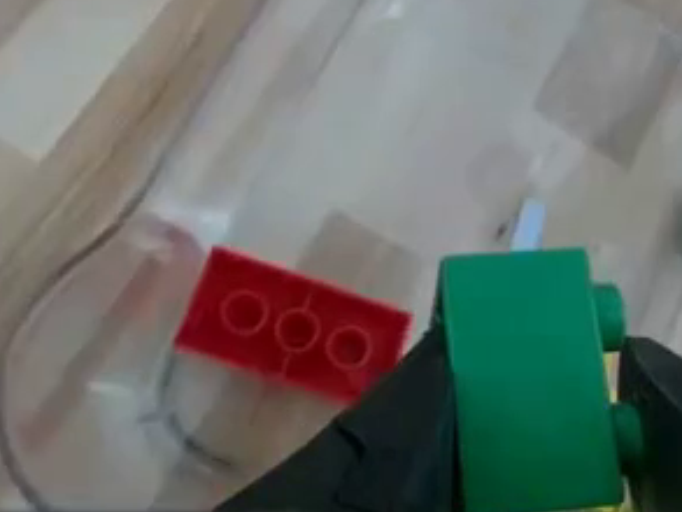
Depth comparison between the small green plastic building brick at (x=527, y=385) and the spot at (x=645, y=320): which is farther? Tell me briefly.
Looks like the spot at (x=645, y=320).
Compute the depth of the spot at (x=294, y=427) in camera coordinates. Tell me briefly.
25.2 centimeters, roughly.
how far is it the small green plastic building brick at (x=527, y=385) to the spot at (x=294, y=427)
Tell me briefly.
My estimate is 17.3 centimeters.
